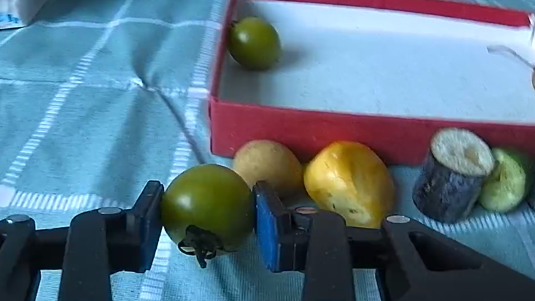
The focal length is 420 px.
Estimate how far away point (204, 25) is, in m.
0.354
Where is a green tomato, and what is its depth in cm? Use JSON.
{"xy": [208, 211], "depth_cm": 12.6}
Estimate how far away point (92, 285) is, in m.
0.067
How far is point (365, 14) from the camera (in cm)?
34.8
